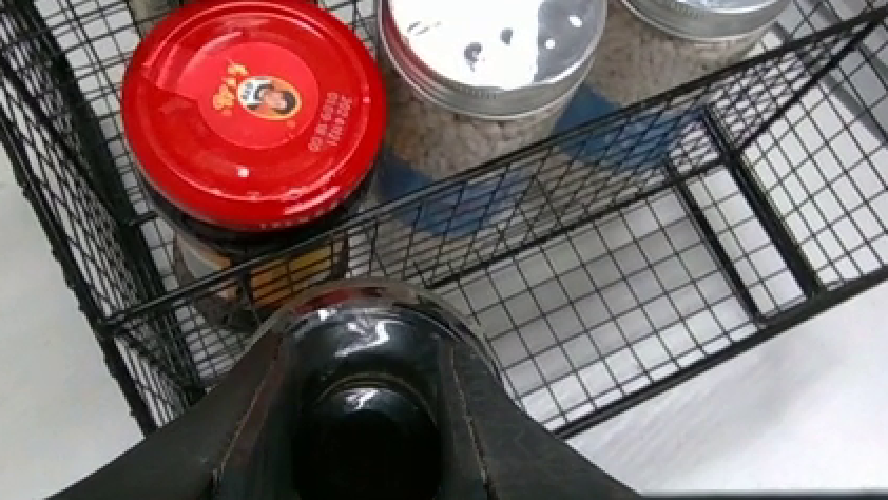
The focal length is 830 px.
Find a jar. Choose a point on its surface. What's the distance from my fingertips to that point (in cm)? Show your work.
Where the fingertips would meet: at (376, 355), depth ≈ 14.9 cm
Jar: at (249, 93), depth ≈ 20.6 cm
Forward = object depth − fingertip depth = 20.6 − 14.9 = 5.7 cm
Right of the fingertips ≈ -3.4 cm
Down from the fingertips ≈ -5.9 cm
Straight-line distance = √(forward² + right² + down²) = √(5.7² + (-3.4)² + (-5.9)²) = 8.9 cm
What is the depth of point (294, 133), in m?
0.204
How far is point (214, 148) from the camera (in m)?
0.200
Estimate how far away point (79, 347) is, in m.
0.353
